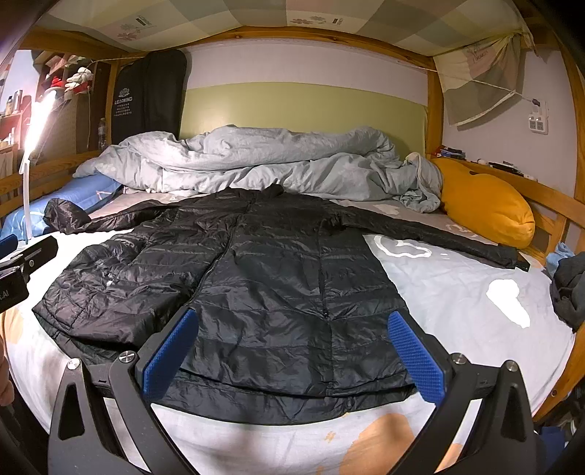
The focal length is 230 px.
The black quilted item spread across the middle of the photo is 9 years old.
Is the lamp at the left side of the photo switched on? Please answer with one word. Yes
Does the point at x=210, y=203 or the point at x=121, y=140 sit farther from the camera? The point at x=121, y=140, it's more distant.
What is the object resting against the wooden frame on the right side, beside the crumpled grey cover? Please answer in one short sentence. It is an orange cushion.
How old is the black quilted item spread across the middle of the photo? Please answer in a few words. 9 years old
Could you estimate how far the bed at x=475, y=292 is from the camera, in cm? It's 28.3 centimetres away.
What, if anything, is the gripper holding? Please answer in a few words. Nothing; it is empty.
Give me the depth of the point at x=233, y=263. Use cm. Approximately 32.9 centimetres.
